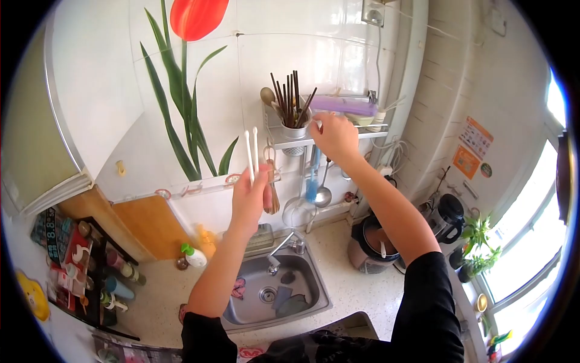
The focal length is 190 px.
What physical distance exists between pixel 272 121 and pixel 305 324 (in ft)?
2.71

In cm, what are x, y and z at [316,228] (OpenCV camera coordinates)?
(18.3, 29.4, 104.3)

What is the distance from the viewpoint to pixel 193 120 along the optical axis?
0.48 meters

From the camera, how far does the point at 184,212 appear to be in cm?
70.4

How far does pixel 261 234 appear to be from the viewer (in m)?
0.94

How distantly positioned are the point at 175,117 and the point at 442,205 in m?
1.06

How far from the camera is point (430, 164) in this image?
65.2cm

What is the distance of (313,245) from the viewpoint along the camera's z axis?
97.3cm

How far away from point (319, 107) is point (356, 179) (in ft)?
0.77

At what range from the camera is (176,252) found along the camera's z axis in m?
0.82

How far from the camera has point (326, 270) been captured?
85.7 centimetres

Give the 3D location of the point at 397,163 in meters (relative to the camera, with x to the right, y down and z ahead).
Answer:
(0.539, -0.068, 0.779)

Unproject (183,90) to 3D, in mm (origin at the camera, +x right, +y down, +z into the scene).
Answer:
(-276, -238, 415)

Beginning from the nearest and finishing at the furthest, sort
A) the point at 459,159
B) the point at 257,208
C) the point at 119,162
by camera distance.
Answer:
the point at 257,208, the point at 119,162, the point at 459,159

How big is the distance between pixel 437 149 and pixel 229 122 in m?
0.82

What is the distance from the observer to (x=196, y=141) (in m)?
0.53

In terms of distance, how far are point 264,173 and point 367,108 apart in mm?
392

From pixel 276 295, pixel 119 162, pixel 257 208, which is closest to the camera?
pixel 257 208

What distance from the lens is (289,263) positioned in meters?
0.99

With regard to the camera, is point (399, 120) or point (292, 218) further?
point (292, 218)

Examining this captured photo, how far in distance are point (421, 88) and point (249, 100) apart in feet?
2.47

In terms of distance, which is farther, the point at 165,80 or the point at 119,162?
the point at 119,162
